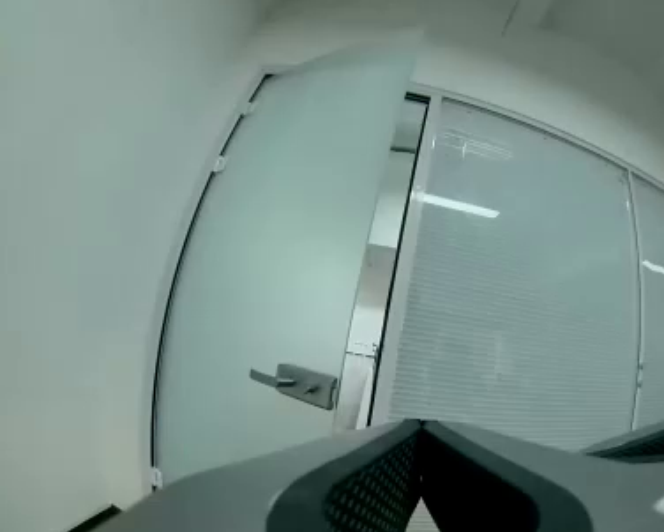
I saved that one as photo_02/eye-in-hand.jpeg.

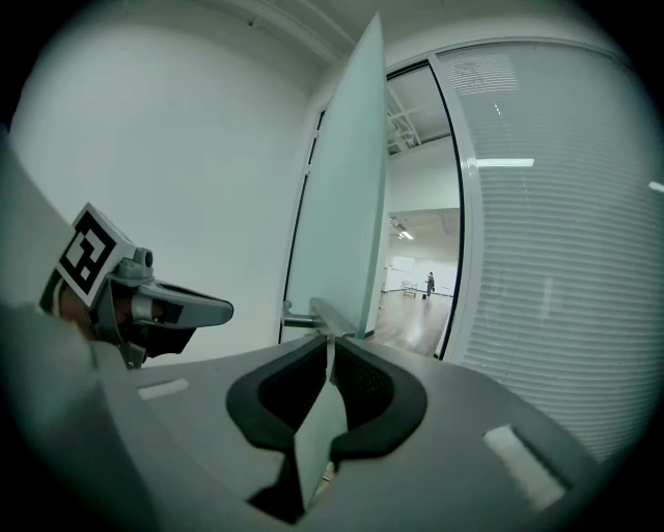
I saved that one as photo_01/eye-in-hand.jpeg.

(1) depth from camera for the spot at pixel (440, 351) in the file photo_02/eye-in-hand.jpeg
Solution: 82.8 centimeters
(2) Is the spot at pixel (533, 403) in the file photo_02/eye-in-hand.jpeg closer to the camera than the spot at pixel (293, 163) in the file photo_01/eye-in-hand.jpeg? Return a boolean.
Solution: True
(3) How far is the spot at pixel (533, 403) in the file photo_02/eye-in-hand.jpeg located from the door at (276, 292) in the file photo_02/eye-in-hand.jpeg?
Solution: 97.9 centimeters
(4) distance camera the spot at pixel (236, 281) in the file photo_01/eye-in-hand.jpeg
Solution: 85.9 centimeters
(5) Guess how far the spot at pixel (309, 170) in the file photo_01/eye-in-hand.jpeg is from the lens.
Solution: 93.8 centimeters
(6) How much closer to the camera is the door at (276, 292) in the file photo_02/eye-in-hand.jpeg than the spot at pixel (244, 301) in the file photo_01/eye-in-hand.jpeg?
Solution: 14.3 centimeters
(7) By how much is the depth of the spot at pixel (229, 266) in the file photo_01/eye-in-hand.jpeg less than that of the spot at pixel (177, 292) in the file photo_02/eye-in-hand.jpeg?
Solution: 21.1 centimeters
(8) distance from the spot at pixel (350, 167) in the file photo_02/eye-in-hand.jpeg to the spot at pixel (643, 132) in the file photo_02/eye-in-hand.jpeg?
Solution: 208.9 centimeters
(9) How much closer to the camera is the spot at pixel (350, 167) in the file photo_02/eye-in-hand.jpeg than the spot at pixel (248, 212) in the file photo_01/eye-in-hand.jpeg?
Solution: 14.5 centimeters
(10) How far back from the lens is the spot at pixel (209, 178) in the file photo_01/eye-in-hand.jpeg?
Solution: 71.0 centimeters
